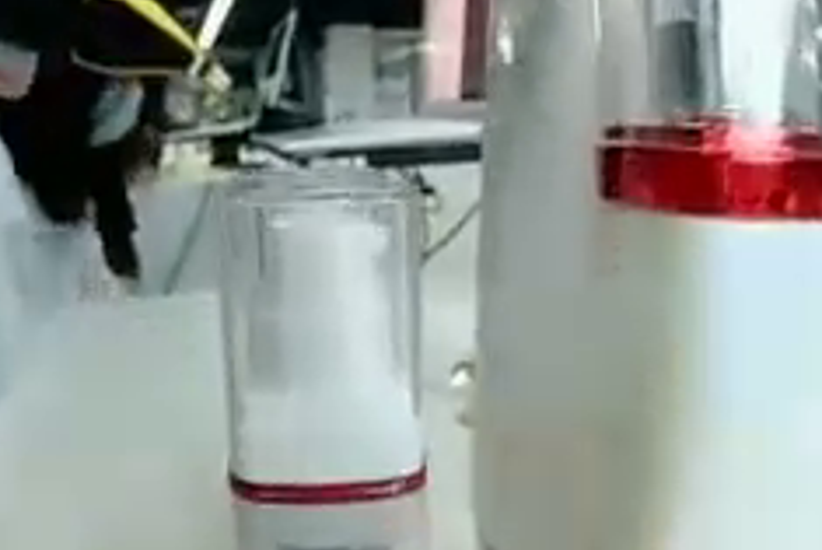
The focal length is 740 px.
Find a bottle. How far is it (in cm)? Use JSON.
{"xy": [320, 243], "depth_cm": 9.0}
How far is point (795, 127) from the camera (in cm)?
7.9
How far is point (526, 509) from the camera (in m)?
0.132
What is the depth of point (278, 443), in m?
0.094
